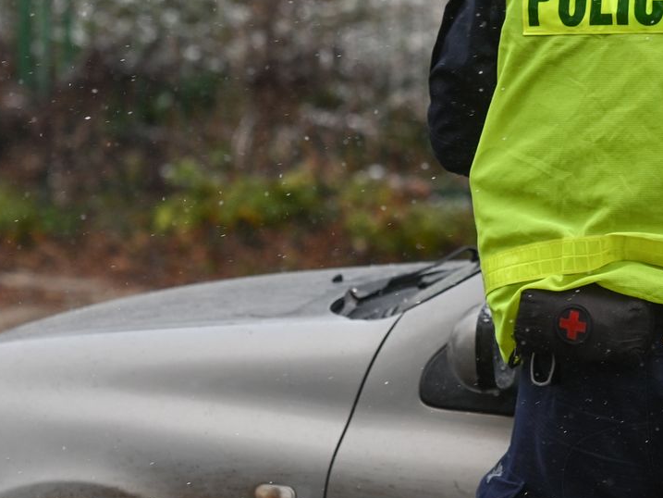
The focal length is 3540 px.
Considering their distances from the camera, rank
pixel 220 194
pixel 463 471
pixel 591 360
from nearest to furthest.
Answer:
pixel 591 360 < pixel 463 471 < pixel 220 194

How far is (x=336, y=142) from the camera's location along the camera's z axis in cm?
1860

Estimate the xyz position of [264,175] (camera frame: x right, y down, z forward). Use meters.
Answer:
(-0.35, -0.39, 18.77)

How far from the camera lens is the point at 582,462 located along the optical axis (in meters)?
5.02

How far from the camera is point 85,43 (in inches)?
750

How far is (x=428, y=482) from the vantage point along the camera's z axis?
19.2 ft

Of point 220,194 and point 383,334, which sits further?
point 220,194

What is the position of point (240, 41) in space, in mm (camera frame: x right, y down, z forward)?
(-477, -1093, 18666)

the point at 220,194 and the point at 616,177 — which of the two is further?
the point at 220,194

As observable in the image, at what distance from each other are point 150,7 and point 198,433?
12.8m

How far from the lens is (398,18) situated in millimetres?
18365

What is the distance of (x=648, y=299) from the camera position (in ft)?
16.2

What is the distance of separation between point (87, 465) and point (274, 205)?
12340 millimetres

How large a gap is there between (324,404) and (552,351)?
3.76 feet

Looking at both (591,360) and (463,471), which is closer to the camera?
(591,360)

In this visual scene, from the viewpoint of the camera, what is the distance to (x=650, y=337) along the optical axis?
16.2 feet

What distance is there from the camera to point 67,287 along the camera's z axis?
17.4 m

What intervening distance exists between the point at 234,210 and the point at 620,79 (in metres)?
13.5

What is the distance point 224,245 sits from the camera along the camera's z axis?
1846 cm

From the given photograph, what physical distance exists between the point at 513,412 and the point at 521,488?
671mm

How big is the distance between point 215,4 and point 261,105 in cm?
58

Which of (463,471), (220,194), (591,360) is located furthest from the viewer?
(220,194)

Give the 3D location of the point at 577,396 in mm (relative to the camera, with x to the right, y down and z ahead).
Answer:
(350, 210, 5037)
